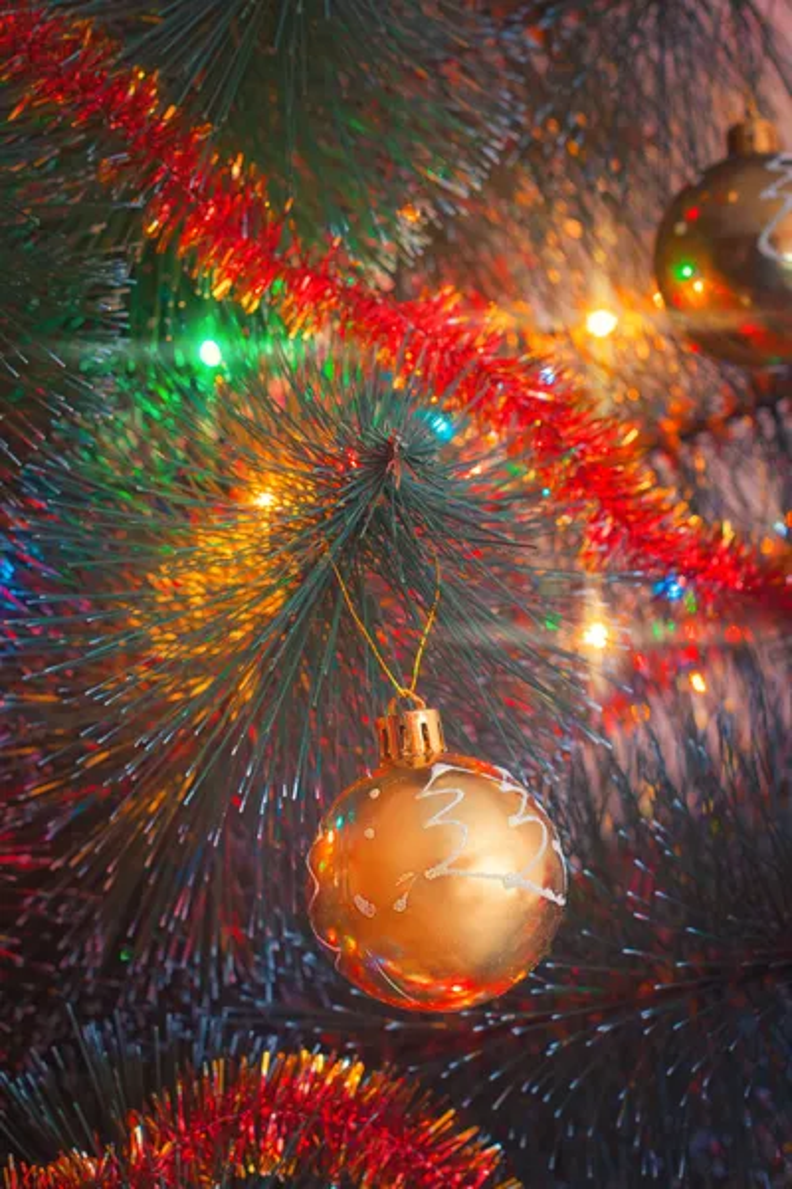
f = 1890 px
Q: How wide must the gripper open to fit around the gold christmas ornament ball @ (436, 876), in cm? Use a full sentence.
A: The width across the gold christmas ornament ball @ (436, 876) works out to 5.8 cm.
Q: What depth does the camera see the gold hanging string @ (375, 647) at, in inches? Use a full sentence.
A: From the viewpoint of this photo, the gold hanging string @ (375, 647) is 17.9 in away.
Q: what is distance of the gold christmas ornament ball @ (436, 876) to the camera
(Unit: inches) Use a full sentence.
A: The camera is separated from the gold christmas ornament ball @ (436, 876) by 16.8 in.
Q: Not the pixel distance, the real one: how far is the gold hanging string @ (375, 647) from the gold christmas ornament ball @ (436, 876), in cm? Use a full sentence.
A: The segment joining the gold hanging string @ (375, 647) and the gold christmas ornament ball @ (436, 876) has a length of 6.1 cm.
